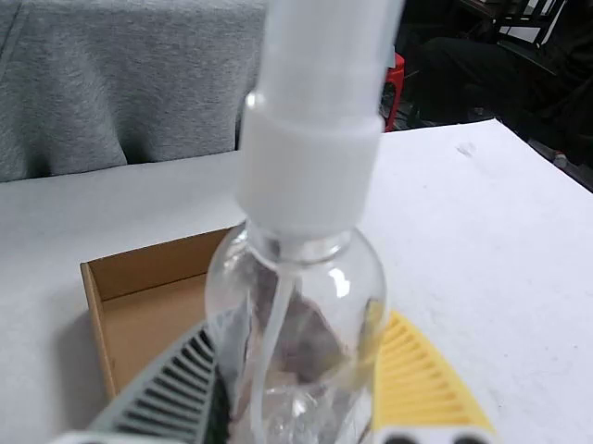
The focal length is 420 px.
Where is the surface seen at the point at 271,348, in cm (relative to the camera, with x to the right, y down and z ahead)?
(-0.5, 3.6, 11.7)

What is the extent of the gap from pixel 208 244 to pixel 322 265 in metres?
0.225

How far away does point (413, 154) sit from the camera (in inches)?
18.79

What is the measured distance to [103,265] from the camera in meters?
0.301

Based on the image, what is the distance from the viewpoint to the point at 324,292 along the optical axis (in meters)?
0.118

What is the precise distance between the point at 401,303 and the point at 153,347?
0.199 metres

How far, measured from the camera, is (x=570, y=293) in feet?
1.333

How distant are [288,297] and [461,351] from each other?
277mm

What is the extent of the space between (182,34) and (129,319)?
0.822 ft

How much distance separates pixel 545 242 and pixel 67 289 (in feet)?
1.492

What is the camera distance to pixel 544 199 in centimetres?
48.5

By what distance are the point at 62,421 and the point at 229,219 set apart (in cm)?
20.5

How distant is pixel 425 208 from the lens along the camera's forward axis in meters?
0.427

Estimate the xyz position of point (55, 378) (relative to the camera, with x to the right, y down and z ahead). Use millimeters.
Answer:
(-158, 106, 281)

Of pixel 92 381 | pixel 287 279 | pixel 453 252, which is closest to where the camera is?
pixel 287 279

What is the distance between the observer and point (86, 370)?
0.290 meters

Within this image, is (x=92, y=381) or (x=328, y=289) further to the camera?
(x=92, y=381)

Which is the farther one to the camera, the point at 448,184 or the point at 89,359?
the point at 448,184

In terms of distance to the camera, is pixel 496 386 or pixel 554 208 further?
pixel 554 208

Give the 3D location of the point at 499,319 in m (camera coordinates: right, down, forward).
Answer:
(0.182, 0.086, 0.367)

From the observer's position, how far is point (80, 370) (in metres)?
0.289

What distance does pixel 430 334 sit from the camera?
0.342 m

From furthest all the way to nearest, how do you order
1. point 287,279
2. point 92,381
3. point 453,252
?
point 453,252 → point 92,381 → point 287,279
